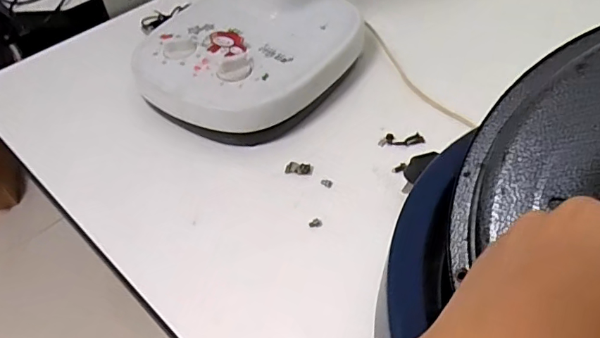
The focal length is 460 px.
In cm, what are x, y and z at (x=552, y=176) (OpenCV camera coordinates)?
(12.6, 0.4, 23.1)

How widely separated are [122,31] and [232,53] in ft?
0.588

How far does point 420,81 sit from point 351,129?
10.2 centimetres

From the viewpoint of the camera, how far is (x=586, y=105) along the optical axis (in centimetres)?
23.3

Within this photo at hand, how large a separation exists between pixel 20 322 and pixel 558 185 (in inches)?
56.79

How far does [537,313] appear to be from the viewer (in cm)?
13.5

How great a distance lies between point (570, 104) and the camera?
0.773 feet

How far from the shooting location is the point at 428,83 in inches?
18.16

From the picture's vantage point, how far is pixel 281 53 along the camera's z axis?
41.5 centimetres

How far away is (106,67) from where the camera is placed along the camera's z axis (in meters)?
0.476

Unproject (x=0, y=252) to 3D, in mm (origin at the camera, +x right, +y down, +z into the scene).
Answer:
(-778, 217, 1197)

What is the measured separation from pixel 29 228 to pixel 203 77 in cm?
107.7

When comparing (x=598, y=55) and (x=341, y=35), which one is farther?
(x=341, y=35)

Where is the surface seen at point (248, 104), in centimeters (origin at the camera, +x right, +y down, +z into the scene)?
(-4.2, -5.3, 37.6)

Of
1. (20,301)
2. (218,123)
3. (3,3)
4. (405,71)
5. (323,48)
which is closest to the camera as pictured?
(218,123)

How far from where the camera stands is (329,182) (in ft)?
1.235

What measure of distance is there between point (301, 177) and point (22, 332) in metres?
1.277

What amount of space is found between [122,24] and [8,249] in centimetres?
96.1

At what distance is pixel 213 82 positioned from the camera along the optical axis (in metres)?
0.390

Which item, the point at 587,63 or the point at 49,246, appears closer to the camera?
the point at 587,63

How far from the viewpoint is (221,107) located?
14.66 inches

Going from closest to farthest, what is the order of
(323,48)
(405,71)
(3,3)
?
(323,48), (405,71), (3,3)

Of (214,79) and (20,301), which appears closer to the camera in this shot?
(214,79)
